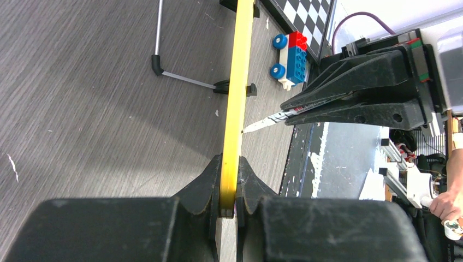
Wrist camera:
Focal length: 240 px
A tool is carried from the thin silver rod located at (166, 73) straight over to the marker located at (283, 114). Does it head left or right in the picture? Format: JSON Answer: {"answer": "right"}
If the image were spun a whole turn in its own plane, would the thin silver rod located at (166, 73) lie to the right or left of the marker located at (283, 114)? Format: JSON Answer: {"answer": "left"}
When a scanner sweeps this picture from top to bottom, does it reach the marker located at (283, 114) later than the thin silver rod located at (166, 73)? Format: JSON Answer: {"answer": "yes"}
